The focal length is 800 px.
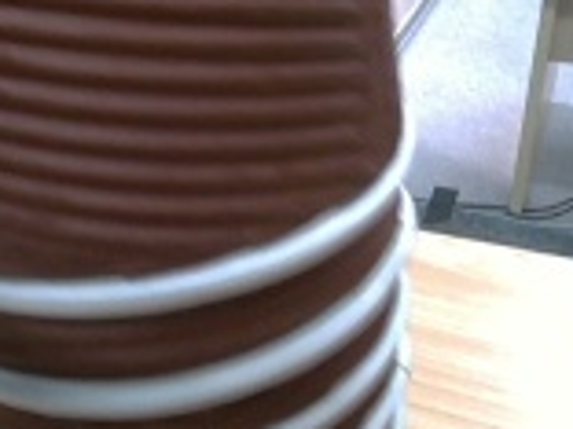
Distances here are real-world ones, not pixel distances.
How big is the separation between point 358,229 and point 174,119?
0.108ft

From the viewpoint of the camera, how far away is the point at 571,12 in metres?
1.438

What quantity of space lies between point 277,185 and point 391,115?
2.4 cm

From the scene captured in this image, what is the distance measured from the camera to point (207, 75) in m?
0.089

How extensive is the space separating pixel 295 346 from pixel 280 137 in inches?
1.16

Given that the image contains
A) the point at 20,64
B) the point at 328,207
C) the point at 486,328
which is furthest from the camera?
the point at 486,328

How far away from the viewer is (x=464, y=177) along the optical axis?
1803mm

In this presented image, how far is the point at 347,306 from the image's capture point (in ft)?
0.376

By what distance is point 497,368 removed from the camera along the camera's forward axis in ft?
1.307

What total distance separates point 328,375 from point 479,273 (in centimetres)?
35.6

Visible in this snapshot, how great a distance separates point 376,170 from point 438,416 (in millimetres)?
283

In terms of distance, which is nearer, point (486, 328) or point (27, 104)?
point (27, 104)

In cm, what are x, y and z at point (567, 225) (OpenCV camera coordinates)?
(52.1, 1.6, 162.6)

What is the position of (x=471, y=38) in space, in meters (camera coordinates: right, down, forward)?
(0.541, -0.532, 2.478)

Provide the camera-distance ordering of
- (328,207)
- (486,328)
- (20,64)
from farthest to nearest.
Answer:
1. (486,328)
2. (328,207)
3. (20,64)

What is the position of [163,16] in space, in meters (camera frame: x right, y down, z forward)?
(-0.013, -0.021, 0.084)

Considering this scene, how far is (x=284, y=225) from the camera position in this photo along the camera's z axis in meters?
0.102

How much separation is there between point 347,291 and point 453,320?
0.325 m

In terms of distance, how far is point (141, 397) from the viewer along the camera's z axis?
0.103 m

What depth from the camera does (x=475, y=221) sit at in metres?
1.628

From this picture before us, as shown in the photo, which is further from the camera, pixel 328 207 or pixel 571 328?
pixel 571 328

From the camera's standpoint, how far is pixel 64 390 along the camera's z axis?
0.336ft
